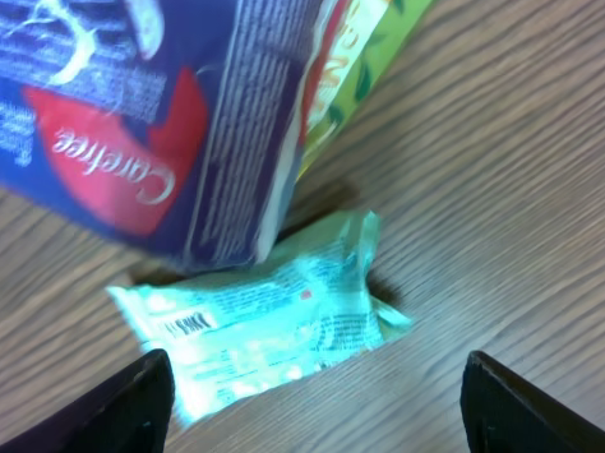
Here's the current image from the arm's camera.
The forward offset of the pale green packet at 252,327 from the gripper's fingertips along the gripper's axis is 9.0 centimetres.
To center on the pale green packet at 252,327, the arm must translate left.
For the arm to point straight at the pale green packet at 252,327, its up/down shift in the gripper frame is 6.0 centimetres down.
